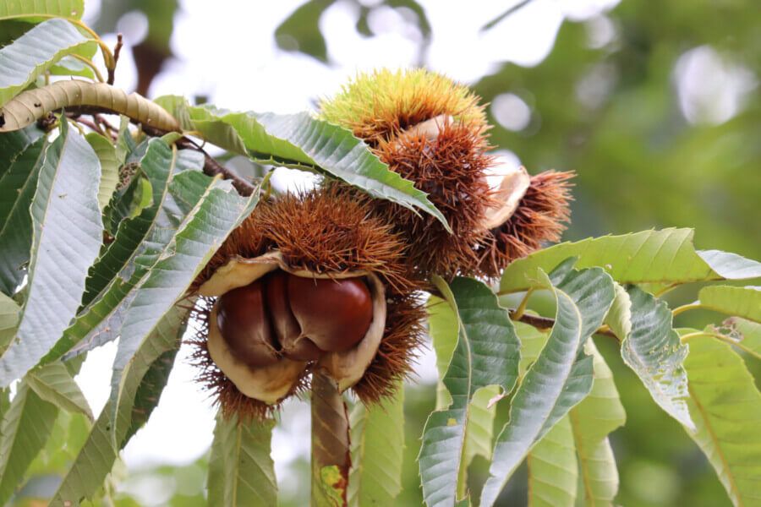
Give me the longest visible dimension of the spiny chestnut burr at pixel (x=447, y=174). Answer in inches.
I'd put the spiny chestnut burr at pixel (x=447, y=174) at 3.5 in.
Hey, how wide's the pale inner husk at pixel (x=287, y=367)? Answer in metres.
0.056 m, roughly.
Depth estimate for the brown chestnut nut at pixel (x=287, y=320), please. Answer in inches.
15.3 in, roughly.
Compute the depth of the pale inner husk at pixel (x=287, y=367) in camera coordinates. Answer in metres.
Close to 0.400 m.
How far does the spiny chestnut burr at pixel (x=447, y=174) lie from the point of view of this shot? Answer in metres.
0.417 m.
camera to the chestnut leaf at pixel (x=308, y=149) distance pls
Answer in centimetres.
Its depth is about 38.6 cm.
